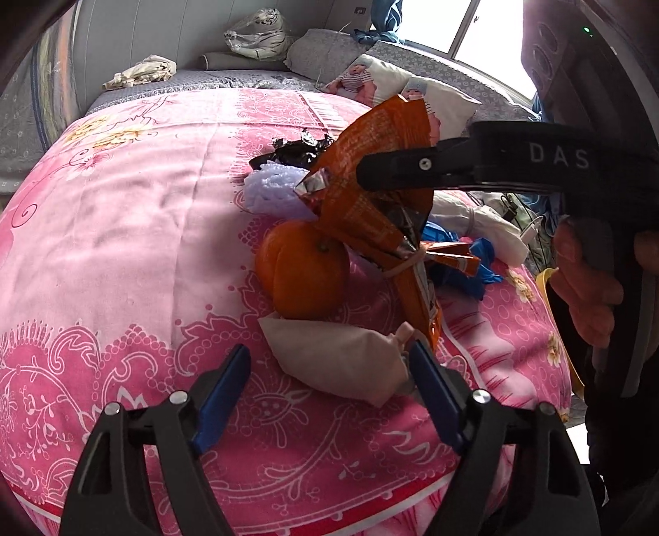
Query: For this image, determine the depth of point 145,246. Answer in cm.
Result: 14.1 cm.
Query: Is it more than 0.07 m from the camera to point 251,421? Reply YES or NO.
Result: YES.
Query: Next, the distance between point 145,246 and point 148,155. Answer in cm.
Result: 15.0 cm.
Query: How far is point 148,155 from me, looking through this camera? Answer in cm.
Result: 20.2 cm.
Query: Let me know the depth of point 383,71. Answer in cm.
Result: 98.0 cm.
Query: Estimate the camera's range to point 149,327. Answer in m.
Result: 0.111 m.
